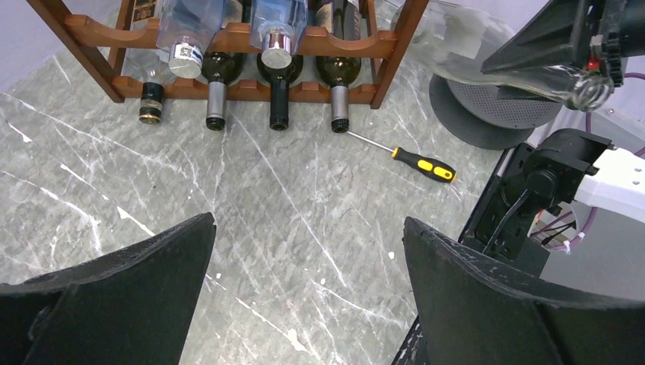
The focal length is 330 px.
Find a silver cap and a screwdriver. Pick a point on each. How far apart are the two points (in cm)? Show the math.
Silver cap: at (276, 42), depth ≈ 36.4 cm
Screwdriver: at (426, 165), depth ≈ 50.6 cm
Offset across the image ≈ 24.8 cm
Depth offset = 50.6 - 36.4 = 14.2 cm
Distance = √(offset across the image² + depth offset²) = √(24.8² + 14.2²) = 28.6 cm
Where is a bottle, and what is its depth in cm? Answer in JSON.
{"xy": [337, 14], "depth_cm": 52.8}
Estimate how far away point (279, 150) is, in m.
0.52
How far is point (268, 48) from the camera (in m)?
0.36
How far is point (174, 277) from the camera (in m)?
0.11
